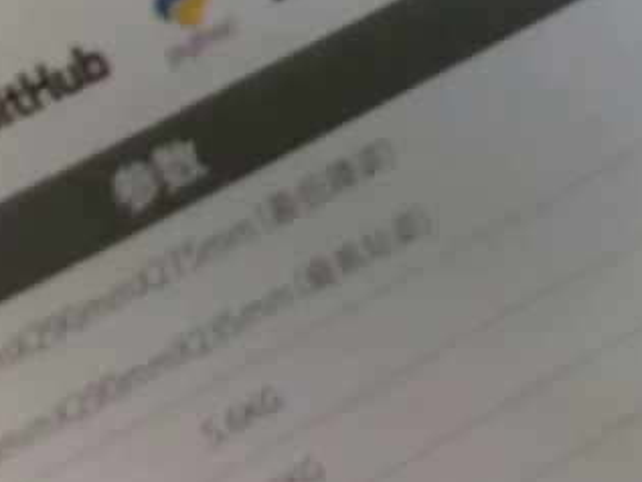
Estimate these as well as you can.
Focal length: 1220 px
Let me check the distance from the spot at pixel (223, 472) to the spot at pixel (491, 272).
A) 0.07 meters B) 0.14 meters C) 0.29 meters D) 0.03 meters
D
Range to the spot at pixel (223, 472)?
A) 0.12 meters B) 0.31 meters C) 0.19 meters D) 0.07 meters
A
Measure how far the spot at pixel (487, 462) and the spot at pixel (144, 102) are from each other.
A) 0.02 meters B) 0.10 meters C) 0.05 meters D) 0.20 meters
C
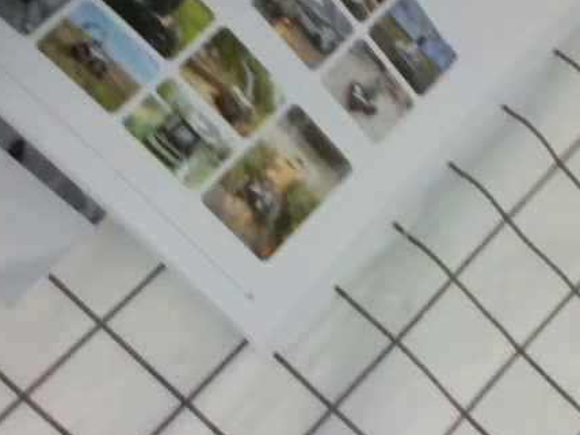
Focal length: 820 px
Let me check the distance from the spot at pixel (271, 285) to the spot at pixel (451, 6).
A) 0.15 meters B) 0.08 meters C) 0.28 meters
A
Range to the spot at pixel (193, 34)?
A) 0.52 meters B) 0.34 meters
B
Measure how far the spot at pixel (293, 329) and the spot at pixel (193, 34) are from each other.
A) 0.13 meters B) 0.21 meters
A
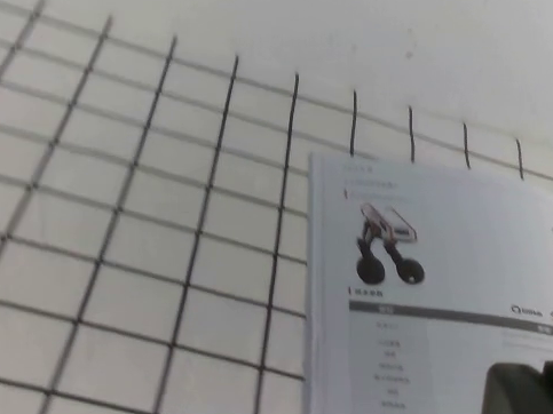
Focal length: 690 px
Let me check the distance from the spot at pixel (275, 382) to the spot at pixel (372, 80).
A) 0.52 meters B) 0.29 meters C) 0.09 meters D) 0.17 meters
B
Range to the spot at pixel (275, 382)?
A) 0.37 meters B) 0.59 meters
A
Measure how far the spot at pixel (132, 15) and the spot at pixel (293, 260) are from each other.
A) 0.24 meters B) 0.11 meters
A
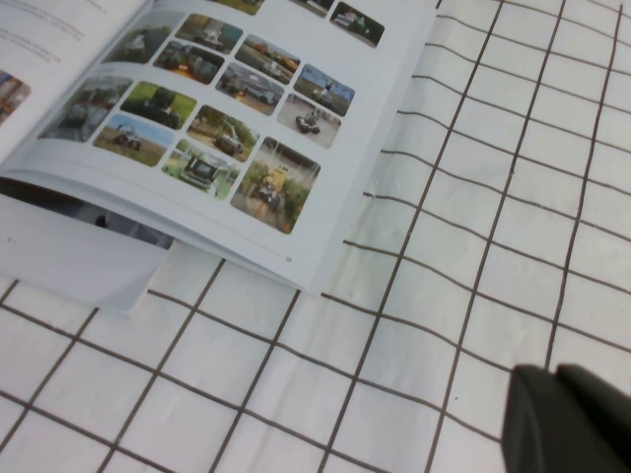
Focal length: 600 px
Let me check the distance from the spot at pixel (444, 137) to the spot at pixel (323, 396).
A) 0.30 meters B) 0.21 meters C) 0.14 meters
B
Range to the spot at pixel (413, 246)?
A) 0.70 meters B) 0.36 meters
B
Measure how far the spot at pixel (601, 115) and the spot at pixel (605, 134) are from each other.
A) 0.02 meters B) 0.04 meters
A
